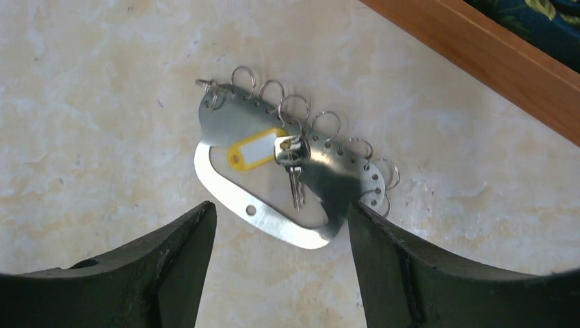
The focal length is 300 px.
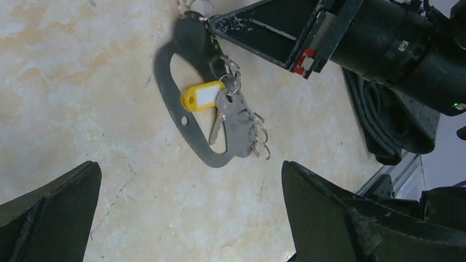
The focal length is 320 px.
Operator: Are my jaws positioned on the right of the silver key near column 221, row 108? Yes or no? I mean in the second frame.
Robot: No
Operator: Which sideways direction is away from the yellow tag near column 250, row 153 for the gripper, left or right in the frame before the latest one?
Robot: right
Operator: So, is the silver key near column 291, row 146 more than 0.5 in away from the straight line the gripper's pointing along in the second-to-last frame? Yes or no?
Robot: Yes
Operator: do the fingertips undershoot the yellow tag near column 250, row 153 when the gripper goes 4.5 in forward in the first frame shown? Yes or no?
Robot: No
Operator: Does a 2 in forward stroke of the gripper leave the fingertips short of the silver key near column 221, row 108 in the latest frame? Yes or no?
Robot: Yes
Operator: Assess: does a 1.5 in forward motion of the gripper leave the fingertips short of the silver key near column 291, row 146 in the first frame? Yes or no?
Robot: Yes
